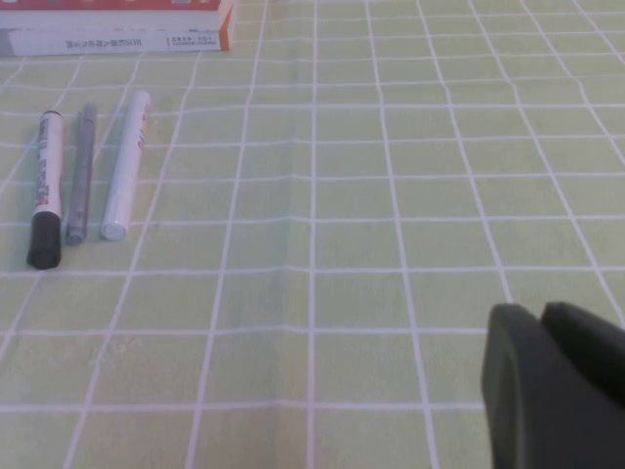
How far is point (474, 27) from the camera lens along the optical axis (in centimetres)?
51.1

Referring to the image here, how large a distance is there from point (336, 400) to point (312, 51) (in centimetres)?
32.9

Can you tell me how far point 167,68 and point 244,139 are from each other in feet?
0.407

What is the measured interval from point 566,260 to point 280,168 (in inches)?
6.79

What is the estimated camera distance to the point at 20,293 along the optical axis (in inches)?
11.84

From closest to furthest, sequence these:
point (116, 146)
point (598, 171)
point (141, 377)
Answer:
point (141, 377) < point (598, 171) < point (116, 146)

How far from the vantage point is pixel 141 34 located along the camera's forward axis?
0.491 meters

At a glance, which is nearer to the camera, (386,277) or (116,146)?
(386,277)

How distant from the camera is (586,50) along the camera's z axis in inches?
18.64

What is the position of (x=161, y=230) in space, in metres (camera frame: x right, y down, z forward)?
(-0.081, -0.006, 0.333)

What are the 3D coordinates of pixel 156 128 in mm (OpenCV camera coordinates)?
(-102, -78, 410)

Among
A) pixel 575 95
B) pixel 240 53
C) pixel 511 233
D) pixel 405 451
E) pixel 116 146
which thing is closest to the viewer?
pixel 405 451

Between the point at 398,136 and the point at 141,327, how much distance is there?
8.28 inches

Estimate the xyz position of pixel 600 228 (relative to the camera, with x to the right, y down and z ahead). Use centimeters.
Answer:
(15.9, -0.7, 32.1)

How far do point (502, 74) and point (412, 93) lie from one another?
0.243 feet

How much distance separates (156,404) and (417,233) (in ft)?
0.529

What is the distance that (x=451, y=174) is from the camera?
36.0cm

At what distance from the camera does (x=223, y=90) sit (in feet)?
1.463

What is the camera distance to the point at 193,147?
392mm

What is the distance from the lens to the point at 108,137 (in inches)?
15.89

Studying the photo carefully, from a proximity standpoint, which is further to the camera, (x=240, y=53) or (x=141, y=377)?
(x=240, y=53)

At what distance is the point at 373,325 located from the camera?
0.277m

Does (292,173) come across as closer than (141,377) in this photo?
No
